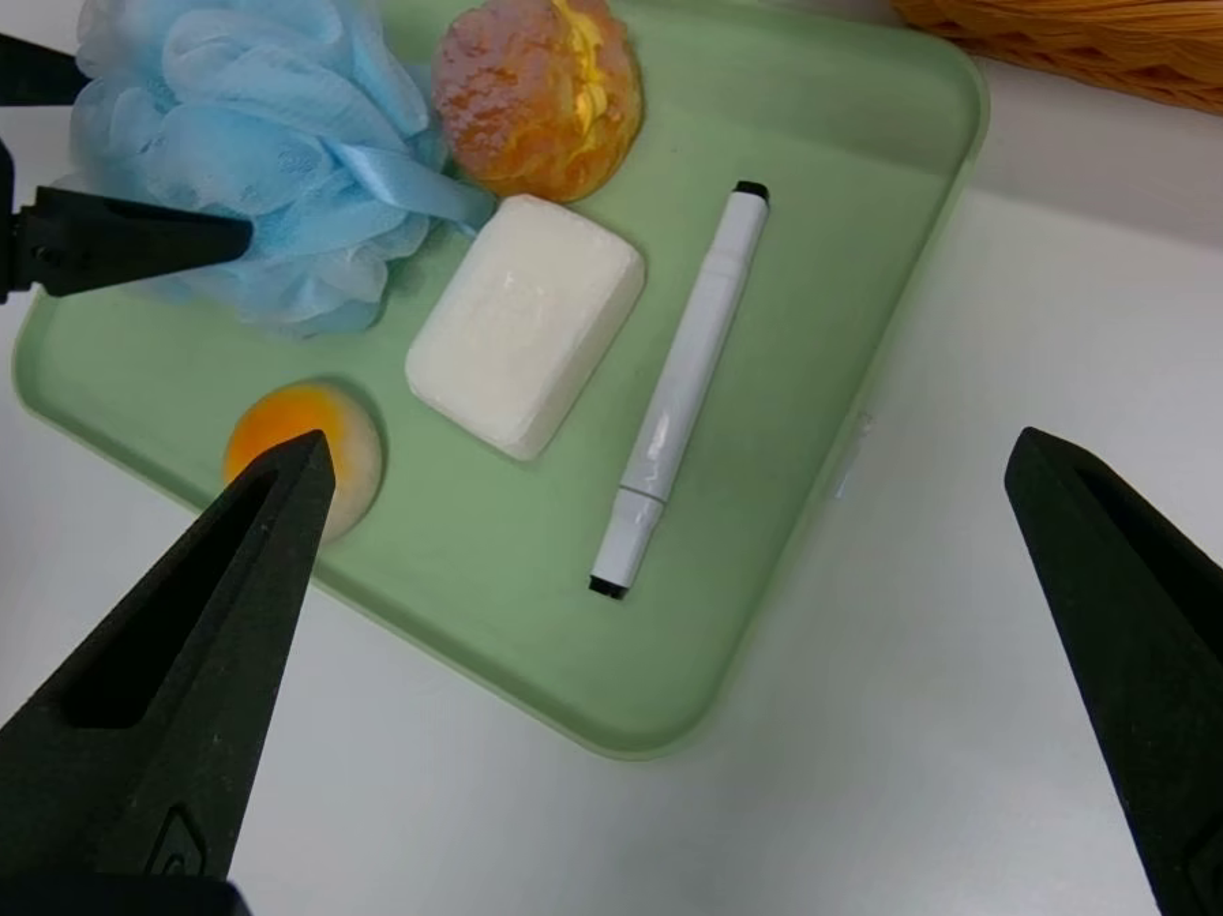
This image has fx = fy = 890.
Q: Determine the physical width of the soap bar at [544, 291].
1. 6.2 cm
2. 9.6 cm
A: 1.
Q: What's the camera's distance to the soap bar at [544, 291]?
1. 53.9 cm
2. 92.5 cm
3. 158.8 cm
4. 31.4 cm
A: 4.
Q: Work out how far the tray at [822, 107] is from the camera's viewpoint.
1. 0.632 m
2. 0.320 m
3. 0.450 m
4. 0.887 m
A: 2.
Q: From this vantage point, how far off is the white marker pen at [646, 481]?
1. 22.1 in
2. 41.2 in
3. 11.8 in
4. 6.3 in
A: 3.
